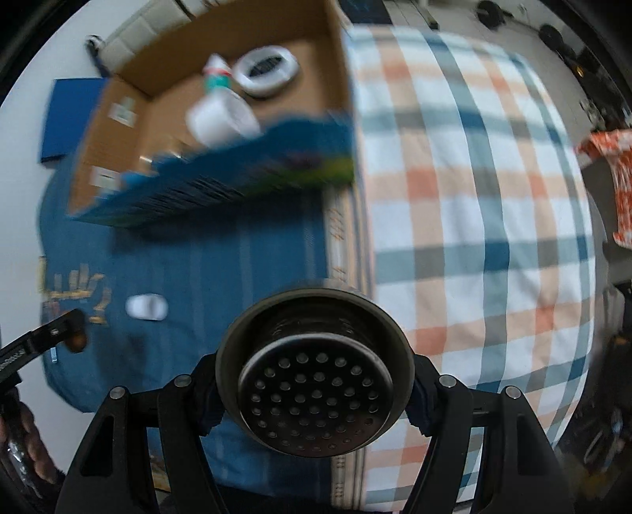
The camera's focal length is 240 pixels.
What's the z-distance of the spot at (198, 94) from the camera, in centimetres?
The depth is 24.6 centimetres.

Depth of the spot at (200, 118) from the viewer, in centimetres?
About 17.5 centimetres from the camera.

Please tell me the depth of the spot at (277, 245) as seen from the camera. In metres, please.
Estimated at 0.218 metres.

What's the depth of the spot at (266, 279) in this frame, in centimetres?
22.0 centimetres from the camera.

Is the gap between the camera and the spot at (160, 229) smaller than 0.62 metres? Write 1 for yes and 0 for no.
1

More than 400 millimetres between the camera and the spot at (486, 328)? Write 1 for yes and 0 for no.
0

